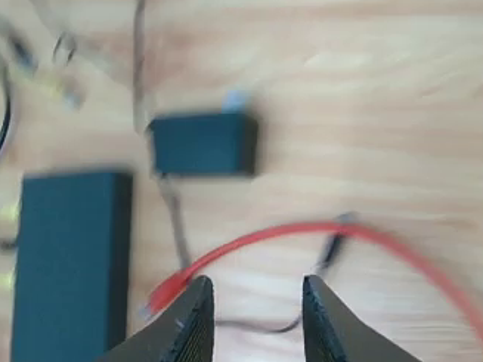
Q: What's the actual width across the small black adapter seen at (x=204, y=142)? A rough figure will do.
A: ~4cm
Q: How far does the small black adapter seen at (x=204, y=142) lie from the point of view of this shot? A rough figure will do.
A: ~39cm
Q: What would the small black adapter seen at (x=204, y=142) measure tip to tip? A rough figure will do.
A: ~7cm
